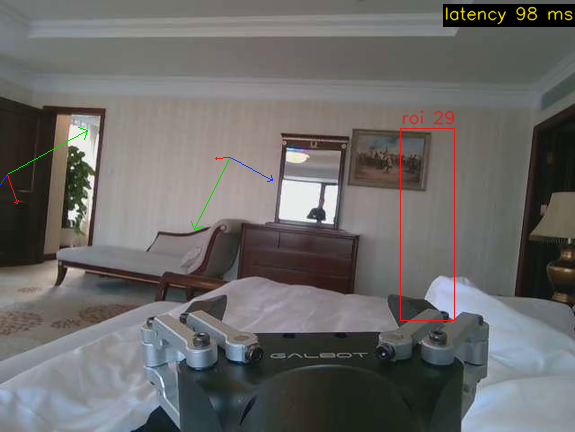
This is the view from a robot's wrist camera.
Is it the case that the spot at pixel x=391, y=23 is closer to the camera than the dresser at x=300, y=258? Yes
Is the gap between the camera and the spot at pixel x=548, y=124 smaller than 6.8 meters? Yes
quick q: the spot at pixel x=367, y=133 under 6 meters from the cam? Yes
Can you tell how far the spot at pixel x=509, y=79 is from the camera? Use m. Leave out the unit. 3.29
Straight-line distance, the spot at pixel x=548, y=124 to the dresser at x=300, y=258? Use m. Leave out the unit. 2.46
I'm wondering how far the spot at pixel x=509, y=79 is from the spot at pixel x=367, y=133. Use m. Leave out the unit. 1.38
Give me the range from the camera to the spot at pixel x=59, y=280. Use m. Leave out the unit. 3.54
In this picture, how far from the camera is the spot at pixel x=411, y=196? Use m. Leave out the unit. 3.62
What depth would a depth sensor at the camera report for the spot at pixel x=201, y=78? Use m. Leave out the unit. 4.05
